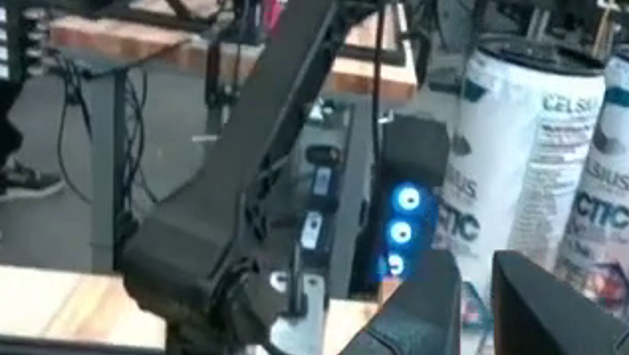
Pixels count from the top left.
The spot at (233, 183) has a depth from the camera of 17.0 inches.
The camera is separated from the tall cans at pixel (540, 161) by 9.5 inches.
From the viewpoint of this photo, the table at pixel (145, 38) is 54.9 inches away.
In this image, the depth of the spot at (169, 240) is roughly 16.7 inches.
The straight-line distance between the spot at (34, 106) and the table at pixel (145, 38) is 68.5 inches.
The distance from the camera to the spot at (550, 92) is 9.0 inches.
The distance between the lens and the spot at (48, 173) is 97.0 inches.
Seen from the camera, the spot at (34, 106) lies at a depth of 115.4 inches.
